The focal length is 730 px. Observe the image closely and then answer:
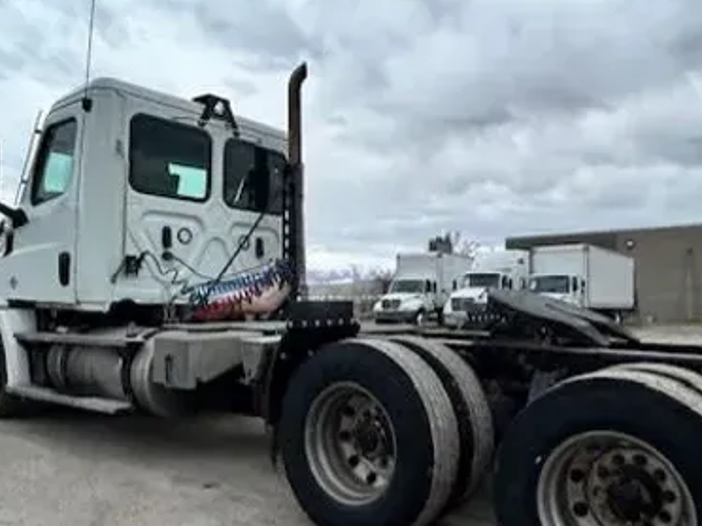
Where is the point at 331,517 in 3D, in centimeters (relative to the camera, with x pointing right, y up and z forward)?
(-9, -125, 353)

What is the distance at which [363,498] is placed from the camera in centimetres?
352

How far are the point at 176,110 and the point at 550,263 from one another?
72.9ft

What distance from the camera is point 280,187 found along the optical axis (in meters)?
6.68

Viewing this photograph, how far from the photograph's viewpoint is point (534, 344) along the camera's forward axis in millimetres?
3522

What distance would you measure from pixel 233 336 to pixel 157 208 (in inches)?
70.2

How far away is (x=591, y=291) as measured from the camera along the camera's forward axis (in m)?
26.0

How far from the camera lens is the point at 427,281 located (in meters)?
27.7

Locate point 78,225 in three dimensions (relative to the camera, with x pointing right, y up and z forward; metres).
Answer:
(-2.13, 0.28, 5.92)

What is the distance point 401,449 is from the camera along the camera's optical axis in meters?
3.25

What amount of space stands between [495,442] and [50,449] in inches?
146

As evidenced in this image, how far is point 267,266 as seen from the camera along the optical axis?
21.1 ft

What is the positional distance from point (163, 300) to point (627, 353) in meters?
3.93

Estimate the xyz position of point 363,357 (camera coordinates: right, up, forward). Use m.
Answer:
(0.06, -0.46, 3.50)

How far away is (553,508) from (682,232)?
39.9 meters

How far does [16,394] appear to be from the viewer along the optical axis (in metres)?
6.65

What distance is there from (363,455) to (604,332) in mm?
1462

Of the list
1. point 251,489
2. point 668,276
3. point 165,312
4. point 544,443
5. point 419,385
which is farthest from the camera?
point 668,276

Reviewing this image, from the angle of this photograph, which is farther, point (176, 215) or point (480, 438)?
point (176, 215)

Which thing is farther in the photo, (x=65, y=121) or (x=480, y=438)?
(x=65, y=121)

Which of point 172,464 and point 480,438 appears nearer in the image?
point 480,438

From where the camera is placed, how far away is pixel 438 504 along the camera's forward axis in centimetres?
323

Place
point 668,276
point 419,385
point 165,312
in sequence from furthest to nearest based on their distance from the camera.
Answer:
point 668,276 → point 165,312 → point 419,385
